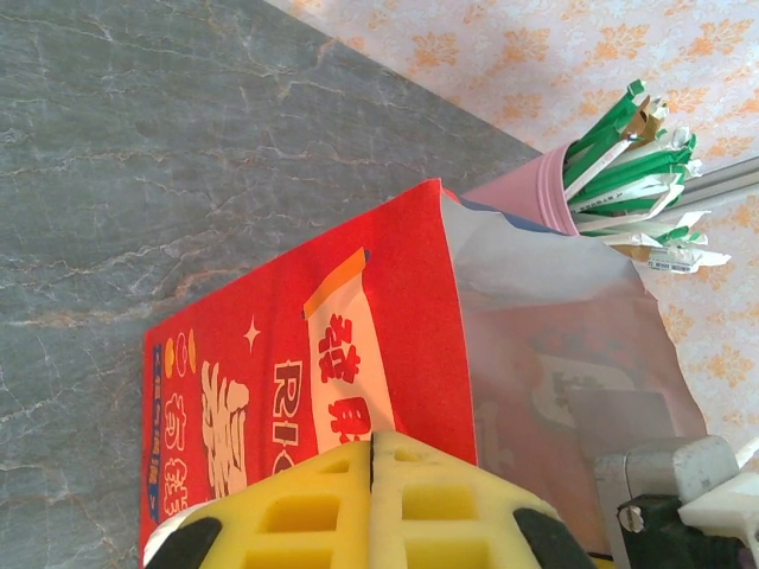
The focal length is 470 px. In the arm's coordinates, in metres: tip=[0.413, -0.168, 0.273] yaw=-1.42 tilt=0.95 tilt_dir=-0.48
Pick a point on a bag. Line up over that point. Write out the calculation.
Bag: pixel (444, 325)
Where the gripper would land: (125, 429)
Error right in the picture: about 0.008 m
Error up in the picture: about 0.026 m
Picture right, in the arm's axes = (cos(yaw), sin(yaw)) = (cos(-1.42), sin(-1.42)) = (0.150, -0.989)
Picture up, in the arm's axes = (-sin(yaw), cos(yaw)) = (0.989, 0.150)
Move = error right * picture right + error up * picture up = 0.008 * (0.150, -0.989) + 0.026 * (0.989, 0.150) = (0.027, -0.004) m
Goal = tip + move = (0.413, -0.168) + (0.027, -0.004) = (0.440, -0.172) m
Length of the move = sqrt(0.027^2 + (-0.004)^2) = 0.027 m
Lined up before the move (within 0.02 m)? 0.027 >= 0.02, so no
